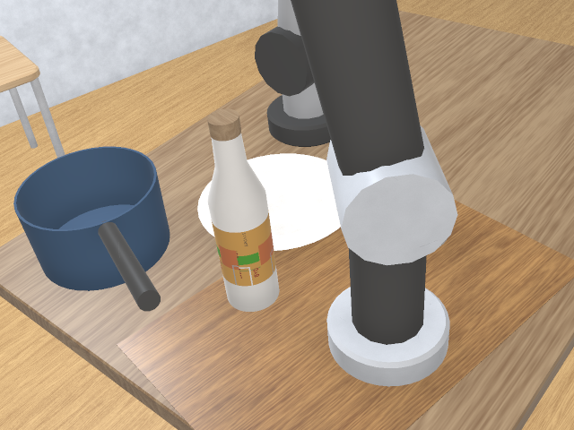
Compute the depth of the bottle at pixel (x=240, y=219) in camera coordinates.
about 26.5 inches

Compute the depth of pixel (x=86, y=260) in camera coordinates.
about 30.5 inches

How far from the camera would you say the pot at pixel (x=90, y=202) is?
about 36.2 inches

State how much farther from the camera pixel (x=265, y=101) is than pixel (x=143, y=253).
about 12.5 inches

Find the distance between pixel (x=108, y=372) and the camera.
about 28.5 inches

Is pixel (x=415, y=326) in excess of 60 inches from the lens? Return a boolean.
false

How far does pixel (x=287, y=77) lie from the point of view of this shot?
about 37.4 inches

